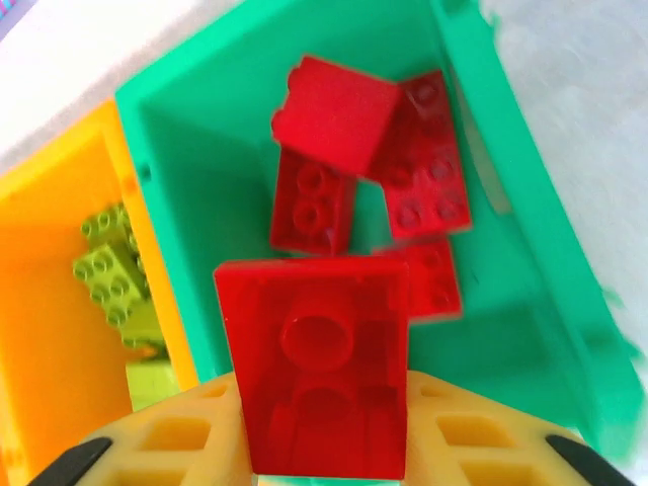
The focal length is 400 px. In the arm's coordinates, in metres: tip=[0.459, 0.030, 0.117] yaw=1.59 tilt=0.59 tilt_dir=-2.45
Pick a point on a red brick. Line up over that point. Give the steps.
Red brick: pixel (316, 365)
Going straight down, the gripper lands at: (325, 394)
Offset right in the image ≈ 0.007 m, after correcting for the viewing angle (in raw pixels, the point is left of the landing spot)
Offset up in the image ≈ 0.014 m
Image right, in the arm's axes = (cos(yaw), sin(yaw)) = (cos(1.59), sin(1.59)) = (-0.019, 1.000)
Image up, in the arm's axes = (-sin(yaw), cos(yaw)) = (-1.000, -0.019)
Move = offset right × image right + offset up × image up = 0.007 × (-0.019, 1.000) + 0.014 × (-1.000, -0.019) = (-0.014, 0.007) m
Goal = tip + move = (0.459, 0.030) + (-0.014, 0.007) = (0.445, 0.037) m
Distance to move = √((-0.014)² + 0.007²) = 0.016 m
Lined up before moving (within 0.02 m)? 0.016 < 0.02, so yes
